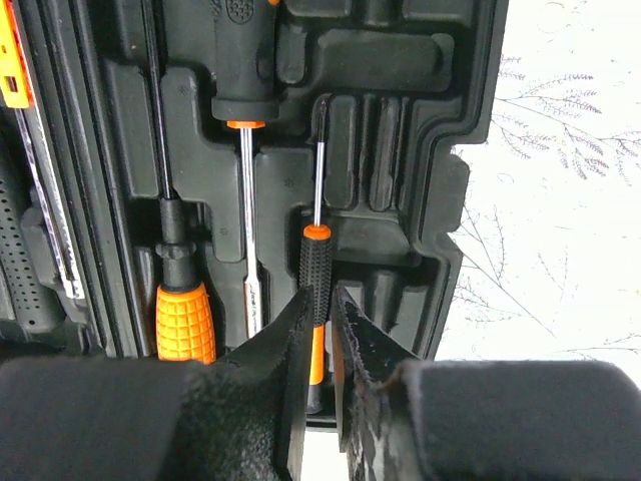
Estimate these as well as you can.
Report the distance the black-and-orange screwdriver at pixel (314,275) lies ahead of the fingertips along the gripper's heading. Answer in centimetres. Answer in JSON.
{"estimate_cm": 1.5}
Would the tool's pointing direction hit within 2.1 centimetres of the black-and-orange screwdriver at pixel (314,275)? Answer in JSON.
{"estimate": true}
